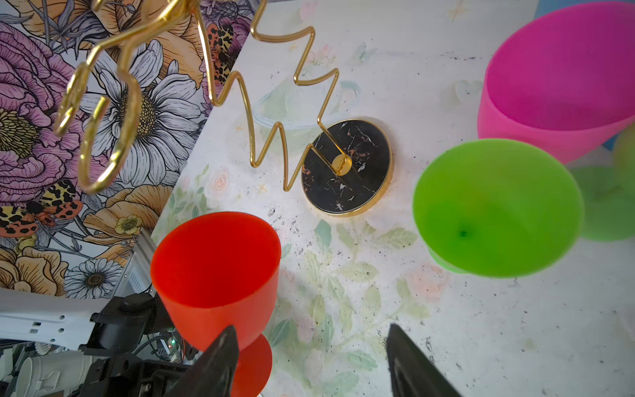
To bring the green bowl near <499, 205> to the middle of the view, should the viewport pan right or left? Answer: right
If the image centre were the origin and the x-axis pointed right, would the green bowl near <499, 205>'s x value be positive or negative? Answer: positive
